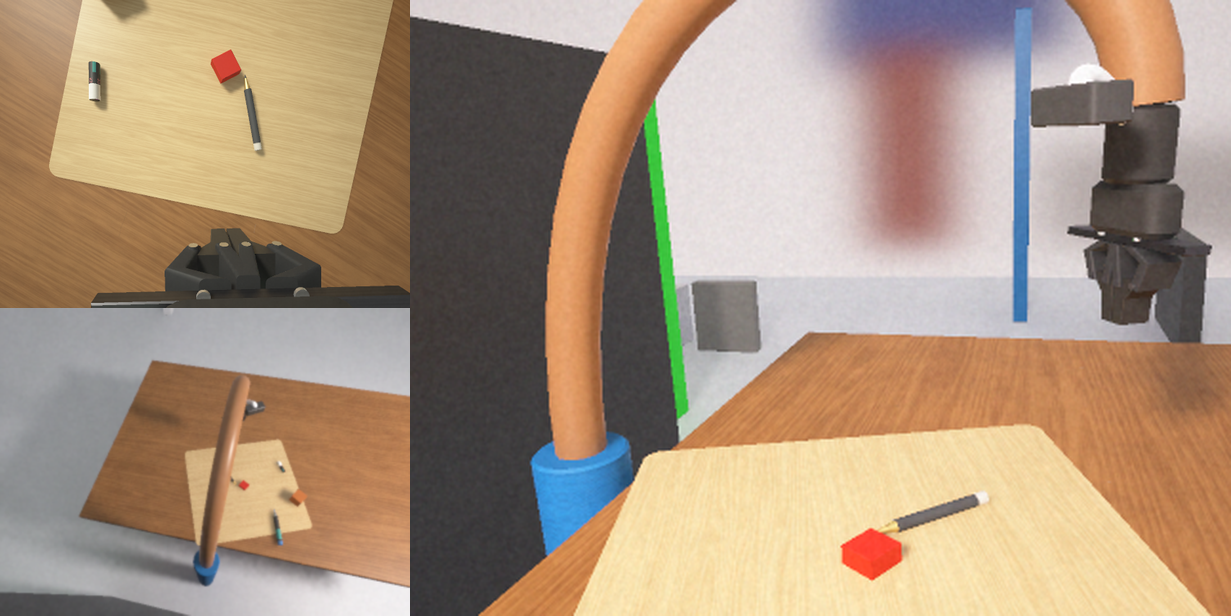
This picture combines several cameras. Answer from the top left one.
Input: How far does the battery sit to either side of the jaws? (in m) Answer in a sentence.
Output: The side-to-side move that centers the gripper on the battery is 0.15 m to the left.
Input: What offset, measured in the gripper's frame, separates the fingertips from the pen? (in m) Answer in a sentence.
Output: The TCP reaches the pen after a tool-frame translation of 0.06 m to the right, 0.11 m up and 0.16 m forward.
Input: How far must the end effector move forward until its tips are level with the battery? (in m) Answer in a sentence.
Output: Along the tool axis, the battery sits beyond the tool tip by 0.15 m.
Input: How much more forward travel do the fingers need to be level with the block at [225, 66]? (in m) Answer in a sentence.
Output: The remaining forward travel before the fingers are even with the block at [225, 66] is 0.15 m.
